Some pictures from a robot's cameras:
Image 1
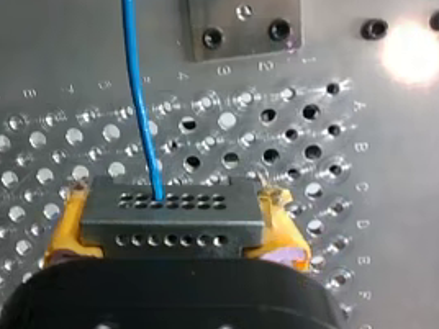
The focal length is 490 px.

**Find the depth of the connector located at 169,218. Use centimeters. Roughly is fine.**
Around 11 centimeters.

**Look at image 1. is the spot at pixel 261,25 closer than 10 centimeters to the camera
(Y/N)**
N.

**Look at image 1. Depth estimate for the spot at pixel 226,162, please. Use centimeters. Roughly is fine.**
Around 27 centimeters.

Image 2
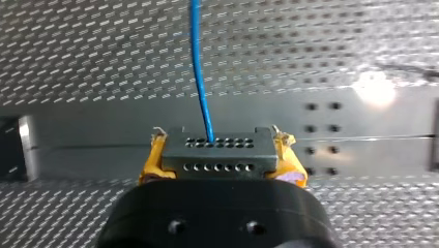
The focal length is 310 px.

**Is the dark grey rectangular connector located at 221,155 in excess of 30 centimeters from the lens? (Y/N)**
N.

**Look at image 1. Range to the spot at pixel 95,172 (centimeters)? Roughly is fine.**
Around 27 centimeters.

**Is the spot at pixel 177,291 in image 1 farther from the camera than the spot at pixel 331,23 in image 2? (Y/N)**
N.

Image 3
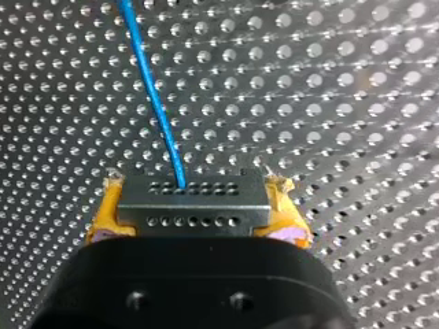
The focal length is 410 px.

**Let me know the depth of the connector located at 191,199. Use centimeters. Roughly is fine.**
Around 11 centimeters.

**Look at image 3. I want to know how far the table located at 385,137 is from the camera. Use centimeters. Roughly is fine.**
Around 29 centimeters.

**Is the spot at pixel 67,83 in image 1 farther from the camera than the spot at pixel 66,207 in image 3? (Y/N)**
N.

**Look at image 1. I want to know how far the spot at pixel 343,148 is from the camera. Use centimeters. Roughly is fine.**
Around 27 centimeters.

